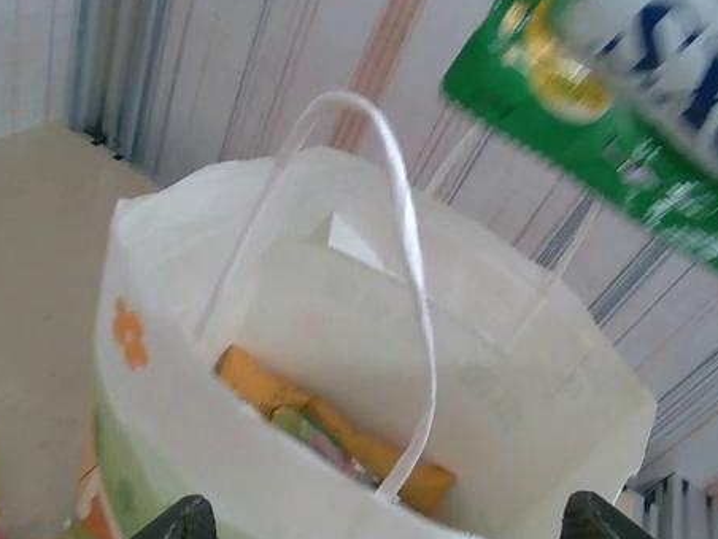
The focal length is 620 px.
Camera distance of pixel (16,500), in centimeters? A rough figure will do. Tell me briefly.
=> The distance from the camera to pixel (16,500) is 38 cm.
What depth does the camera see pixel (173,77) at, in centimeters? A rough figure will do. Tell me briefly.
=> Seen from the camera, pixel (173,77) lies at a depth of 66 cm.
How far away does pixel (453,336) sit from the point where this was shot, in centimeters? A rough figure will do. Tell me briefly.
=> In this image, the depth of pixel (453,336) is roughly 34 cm.
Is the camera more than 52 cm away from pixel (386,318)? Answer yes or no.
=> no
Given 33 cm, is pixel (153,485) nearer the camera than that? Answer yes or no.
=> yes
